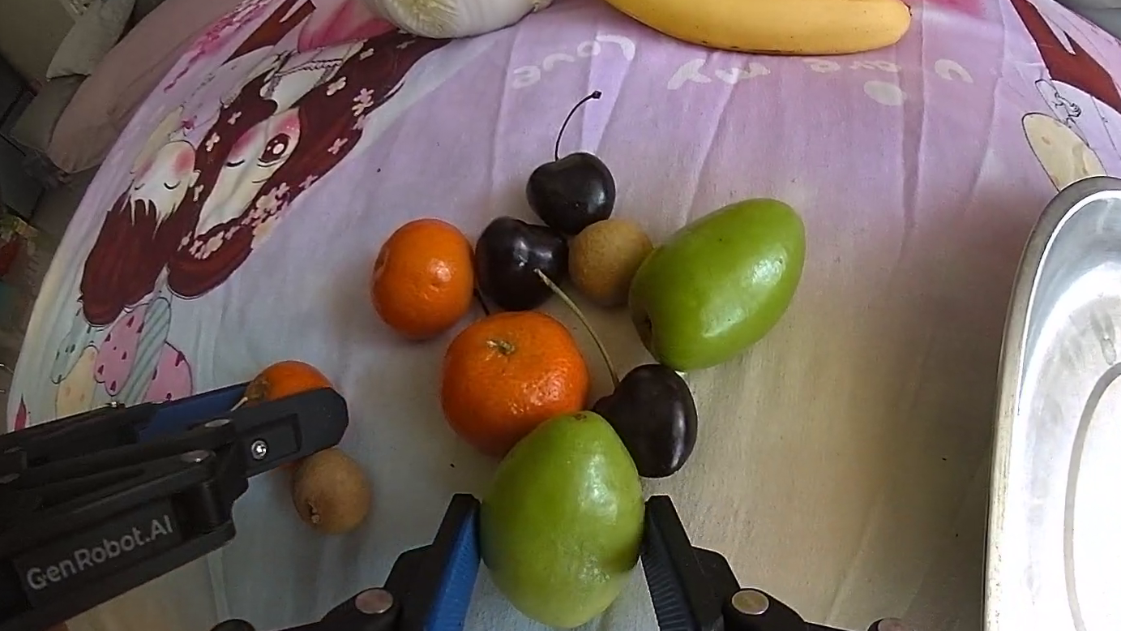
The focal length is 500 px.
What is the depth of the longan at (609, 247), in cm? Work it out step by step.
Actual span ≈ 2.6 cm
Edges: (585, 297), (623, 220)
Apparent span = √((623 - 585)² + (297 - 220)²) = 86 px
Depth = focal length · actual span / apparent span = 500 · 2.6 / 86 = 15.1 cm
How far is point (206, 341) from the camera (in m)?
0.20
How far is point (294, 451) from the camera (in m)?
0.13
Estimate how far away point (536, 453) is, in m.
0.11
